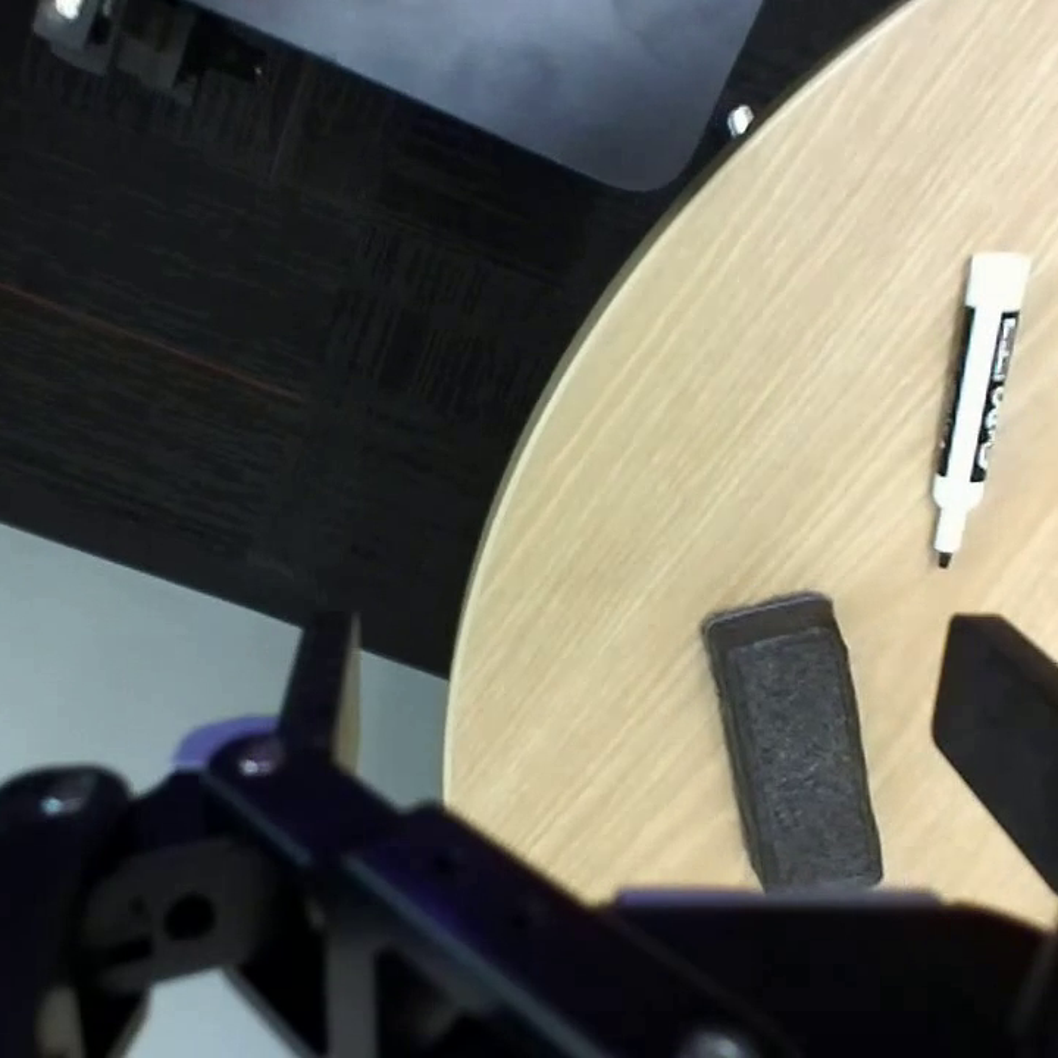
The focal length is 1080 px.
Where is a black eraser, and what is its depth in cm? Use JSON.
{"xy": [794, 735], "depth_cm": 42.4}
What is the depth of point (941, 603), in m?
0.433
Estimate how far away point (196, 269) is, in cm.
111.7
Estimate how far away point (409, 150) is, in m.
1.075
